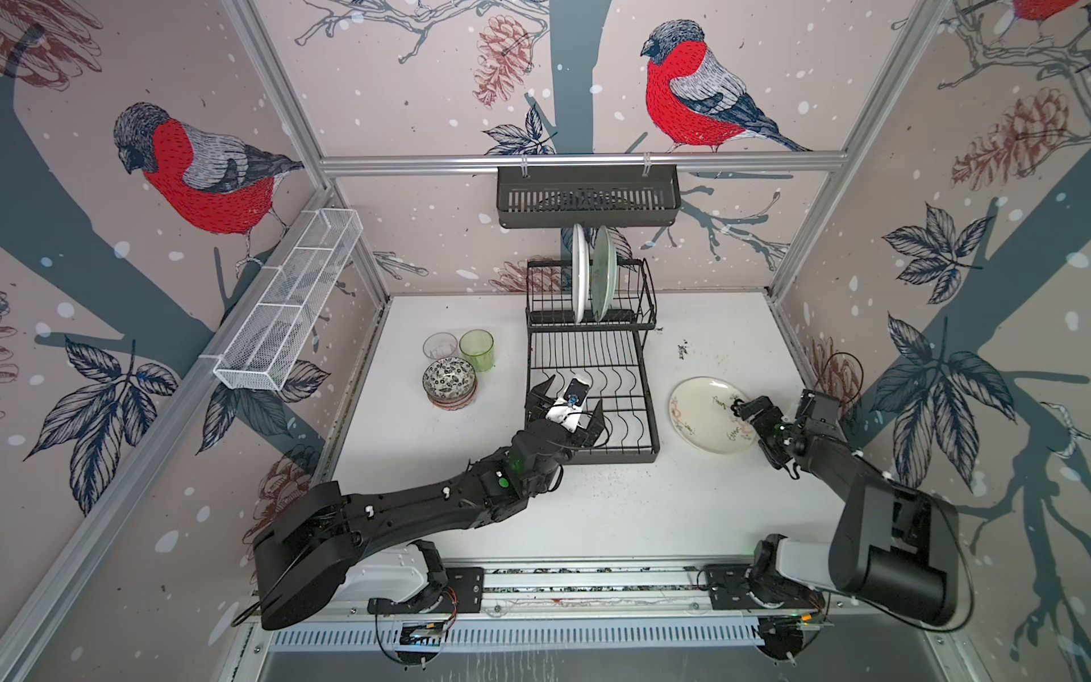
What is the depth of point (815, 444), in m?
0.645
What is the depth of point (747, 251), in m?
1.173
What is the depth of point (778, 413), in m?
0.830
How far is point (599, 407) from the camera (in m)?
0.734
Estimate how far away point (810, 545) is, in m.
0.582
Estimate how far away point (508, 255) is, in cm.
117.8
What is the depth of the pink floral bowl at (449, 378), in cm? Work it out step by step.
Edge pixels: (449, 356), (449, 400)
Real size ≈ 10.3 cm
Apparent size = 400 − 356 = 44 px
Focal length ≈ 410 px
Depth = focal length × real size ÷ apparent size = 410 × 10.3 ÷ 44 = 96.0 cm
